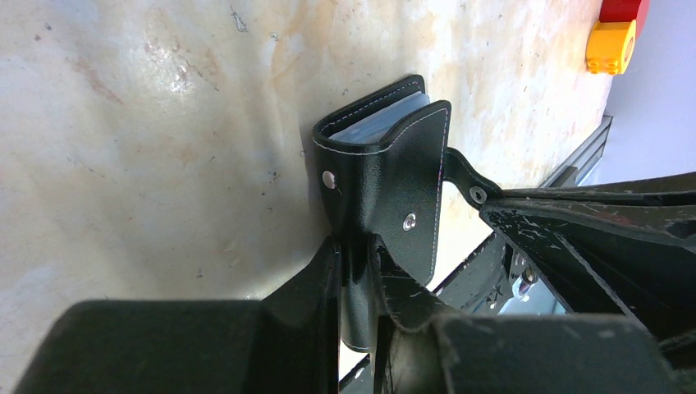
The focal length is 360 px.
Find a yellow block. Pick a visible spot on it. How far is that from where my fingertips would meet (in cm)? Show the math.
Where the fingertips would meet: pixel (353, 243), depth ≈ 14.9 cm
Yellow block: pixel (612, 36), depth ≈ 34.8 cm
Forward = object depth − fingertip depth = 34.8 − 14.9 = 19.9 cm
Right of the fingertips ≈ 25.7 cm
Down from the fingertips ≈ -17.9 cm
Distance = √(forward² + right² + down²) = √(19.9² + 25.7² + (-17.9)²) = 37.1 cm
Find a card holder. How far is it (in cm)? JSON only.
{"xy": [380, 176], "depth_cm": 12.6}
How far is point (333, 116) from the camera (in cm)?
12.9
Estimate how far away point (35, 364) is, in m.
0.031
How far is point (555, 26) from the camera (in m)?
0.277
